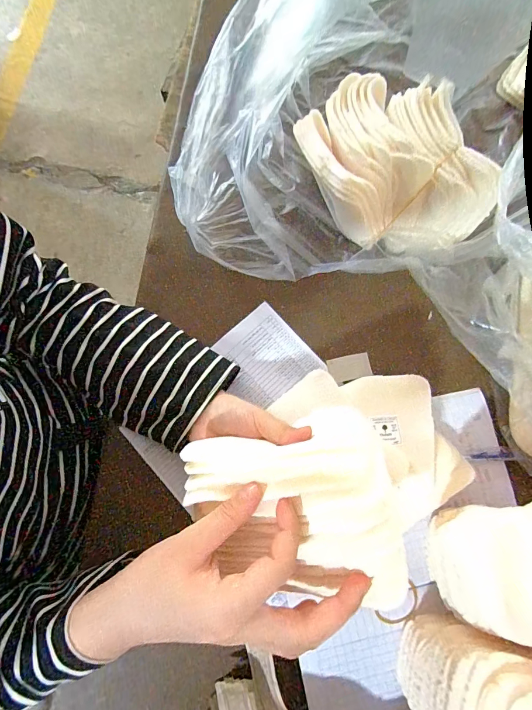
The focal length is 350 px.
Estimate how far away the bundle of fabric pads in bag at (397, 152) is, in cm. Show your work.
Opposite edges: (309, 165), (499, 166)
Physical size ≈ 19.4 cm
Size in the image = √((499 − 309)² + (166 − 165)²) = 190 px
Distance = focal length × physical size ÷ size in the image = 350 × 19.4 ÷ 190 = 35.7 cm
